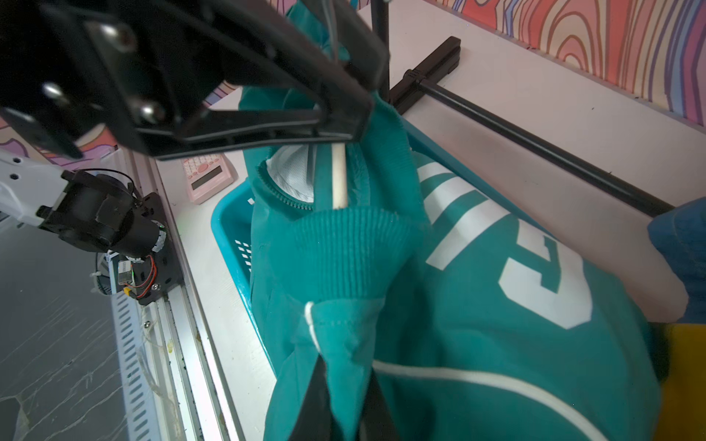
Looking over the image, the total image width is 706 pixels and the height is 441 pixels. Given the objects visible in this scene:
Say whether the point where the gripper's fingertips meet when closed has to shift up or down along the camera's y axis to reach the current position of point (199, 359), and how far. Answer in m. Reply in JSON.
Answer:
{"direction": "down", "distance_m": 0.127}

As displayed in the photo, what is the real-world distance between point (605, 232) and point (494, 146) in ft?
0.563

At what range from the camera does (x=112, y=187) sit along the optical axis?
337 mm

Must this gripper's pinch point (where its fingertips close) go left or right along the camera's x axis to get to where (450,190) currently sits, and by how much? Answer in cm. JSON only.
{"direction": "right", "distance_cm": 7.5}

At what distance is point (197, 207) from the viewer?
0.447m

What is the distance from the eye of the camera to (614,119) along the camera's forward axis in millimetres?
374

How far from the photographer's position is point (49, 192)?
0.293 metres

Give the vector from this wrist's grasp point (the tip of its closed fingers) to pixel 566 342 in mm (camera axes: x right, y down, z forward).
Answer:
(96, -1, 11)

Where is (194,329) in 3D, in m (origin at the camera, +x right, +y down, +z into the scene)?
(-0.214, 0.149, 0.360)

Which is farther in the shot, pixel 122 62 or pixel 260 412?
pixel 260 412

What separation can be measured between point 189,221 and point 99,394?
252mm

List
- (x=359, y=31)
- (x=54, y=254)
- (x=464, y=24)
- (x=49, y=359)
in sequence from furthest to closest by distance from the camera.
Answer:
1. (x=464, y=24)
2. (x=54, y=254)
3. (x=49, y=359)
4. (x=359, y=31)

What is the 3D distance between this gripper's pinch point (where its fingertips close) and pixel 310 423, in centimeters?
3.6

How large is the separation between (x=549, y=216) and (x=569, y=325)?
28.6cm

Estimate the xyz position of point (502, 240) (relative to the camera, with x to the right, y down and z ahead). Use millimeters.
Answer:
(89, 10, 136)

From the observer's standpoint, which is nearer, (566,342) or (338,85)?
(338,85)

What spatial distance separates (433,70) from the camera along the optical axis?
1.474 feet

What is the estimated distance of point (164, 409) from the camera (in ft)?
1.035

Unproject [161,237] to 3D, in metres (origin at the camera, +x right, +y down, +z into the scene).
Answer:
(-0.299, 0.027, 0.411)

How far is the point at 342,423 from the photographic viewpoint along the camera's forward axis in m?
0.060

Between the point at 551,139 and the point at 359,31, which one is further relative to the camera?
the point at 551,139

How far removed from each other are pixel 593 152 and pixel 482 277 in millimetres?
398

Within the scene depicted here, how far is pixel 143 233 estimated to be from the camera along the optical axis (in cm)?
38.6

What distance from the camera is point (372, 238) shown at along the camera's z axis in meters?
0.078

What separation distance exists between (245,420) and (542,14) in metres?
0.769

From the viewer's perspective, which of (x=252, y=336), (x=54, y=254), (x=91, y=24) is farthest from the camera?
(x=54, y=254)

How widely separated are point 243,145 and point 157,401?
389 millimetres
